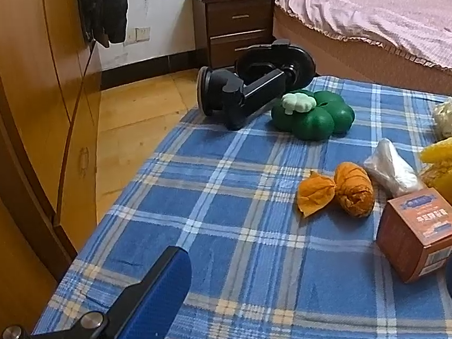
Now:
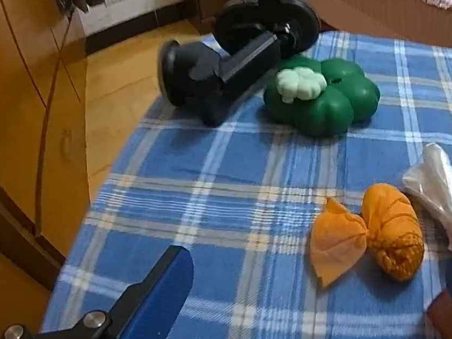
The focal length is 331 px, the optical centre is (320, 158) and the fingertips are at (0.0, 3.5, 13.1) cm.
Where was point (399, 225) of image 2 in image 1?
[356, 181]
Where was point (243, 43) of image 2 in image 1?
[258, 76]
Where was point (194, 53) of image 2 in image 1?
[223, 77]
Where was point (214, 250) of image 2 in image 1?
[230, 198]
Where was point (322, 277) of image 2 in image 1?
[303, 211]
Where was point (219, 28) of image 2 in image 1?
[239, 66]
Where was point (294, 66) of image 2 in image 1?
[295, 92]
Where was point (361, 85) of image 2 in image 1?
[341, 108]
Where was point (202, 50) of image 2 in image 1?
[229, 76]
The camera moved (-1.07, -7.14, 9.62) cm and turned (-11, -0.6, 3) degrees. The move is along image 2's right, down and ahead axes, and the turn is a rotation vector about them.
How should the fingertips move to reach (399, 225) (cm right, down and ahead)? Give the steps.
In image 1: (356, 181)
Lens distortion: small
With the camera's turn undone = (356, 181) rotated by (11, 0.6, -3) degrees = (359, 115)
Parallax in y = 115 - 225 = -110 px
Pixels from centre = 115 - 158 = -43 px
Depth = (focal length · move down - pixels from centre · move ahead) / parallax = (331 · (-7.14) - (-43) · 9.62) / (-110) = (-2363.34 - (-413.66)) / (-110) = -1949.68 / (-110) = 17.7 cm
Right of the camera ≈ 4.4 cm
Down from the camera ≈ 3.7 cm
Offset = (right, down, depth) - fingertips = (4.4, 3.7, 17.7) - (0.0, 3.5, 13.1) = (4.4, 0.2, 4.6) cm
Is that point where the fingertips would close? no
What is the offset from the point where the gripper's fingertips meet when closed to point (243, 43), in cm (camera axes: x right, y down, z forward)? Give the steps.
In image 1: (258, 76)
Lens distortion: too large to triangulate
Depth by eye ≈ 31.6 cm
Right of the camera ≈ -7.9 cm
Down from the camera ≈ -11.8 cm
Offset = (right, down, depth) - fingertips = (-7.9, -11.8, 31.6) - (0.0, 3.5, 13.1) = (-7.9, -15.3, 18.5) cm
Is that point where the fingertips would close? no
